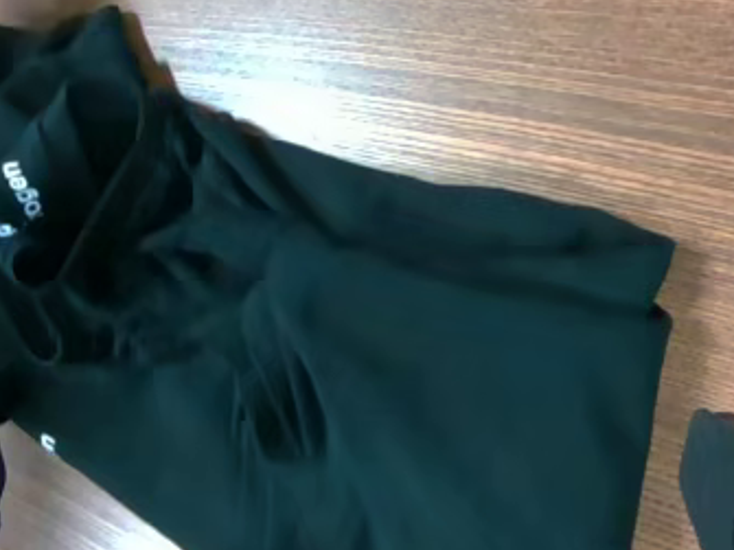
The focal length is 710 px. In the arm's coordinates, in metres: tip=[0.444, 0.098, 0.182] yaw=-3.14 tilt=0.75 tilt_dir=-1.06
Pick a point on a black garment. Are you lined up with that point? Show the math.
Black garment: pixel (331, 349)
Where the gripper would land, going straight down: (556, 376)
Offset right in the picture ≈ -0.082 m
Offset up in the picture ≈ 0.007 m
Picture right, in the arm's axes = (cos(yaw), sin(yaw)) = (cos(-3.14), sin(-3.14)) = (-1.000, -0.002)
Picture up, in the arm's axes = (-sin(yaw), cos(yaw)) = (0.002, -1.000)
Move = offset right × picture right + offset up × picture up = -0.082 × (-1.000, -0.002) + 0.007 × (0.002, -1.000) = (0.082, -0.007) m
Target = tip + move = (0.444, 0.098) + (0.082, -0.007) = (0.526, 0.091) m
Length of the move = √(0.082² + (-0.007)²) = 0.082 m
Lined up (within 0.02 m)? 0.082 ≥ 0.02, so no
